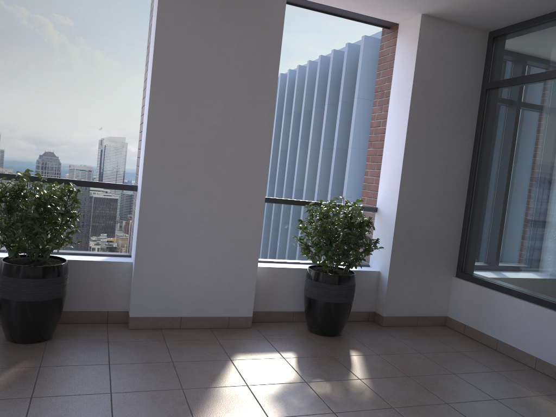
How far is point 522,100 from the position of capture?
167 inches

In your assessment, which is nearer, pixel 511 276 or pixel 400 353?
pixel 400 353

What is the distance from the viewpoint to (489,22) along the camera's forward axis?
14.4 ft

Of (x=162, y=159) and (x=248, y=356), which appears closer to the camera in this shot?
(x=248, y=356)

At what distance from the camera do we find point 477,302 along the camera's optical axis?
445 centimetres

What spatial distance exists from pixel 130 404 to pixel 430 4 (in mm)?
3808

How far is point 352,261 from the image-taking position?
406 cm

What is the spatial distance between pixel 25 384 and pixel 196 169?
1856mm

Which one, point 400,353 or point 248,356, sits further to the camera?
point 400,353

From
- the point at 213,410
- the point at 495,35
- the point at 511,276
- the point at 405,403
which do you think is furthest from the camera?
the point at 495,35

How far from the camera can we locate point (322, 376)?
3253mm

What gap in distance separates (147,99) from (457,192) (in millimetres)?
3010

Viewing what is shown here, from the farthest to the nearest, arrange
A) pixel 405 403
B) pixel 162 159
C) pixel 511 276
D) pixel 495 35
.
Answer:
1. pixel 495 35
2. pixel 511 276
3. pixel 162 159
4. pixel 405 403

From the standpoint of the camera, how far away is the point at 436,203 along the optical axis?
4.62 meters

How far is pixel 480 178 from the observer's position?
463cm

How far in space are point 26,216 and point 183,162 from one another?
116 cm

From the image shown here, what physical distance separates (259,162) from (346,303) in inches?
54.5

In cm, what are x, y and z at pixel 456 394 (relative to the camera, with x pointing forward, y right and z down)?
(319, 118, 123)

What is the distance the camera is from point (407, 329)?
179 inches

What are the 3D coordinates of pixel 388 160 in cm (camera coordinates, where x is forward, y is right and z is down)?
(467, 107, -46)

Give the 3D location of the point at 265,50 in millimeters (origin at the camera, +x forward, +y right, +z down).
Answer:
(3882, -103, -1272)

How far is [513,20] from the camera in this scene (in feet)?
14.0

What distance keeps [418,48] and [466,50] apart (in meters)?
0.54
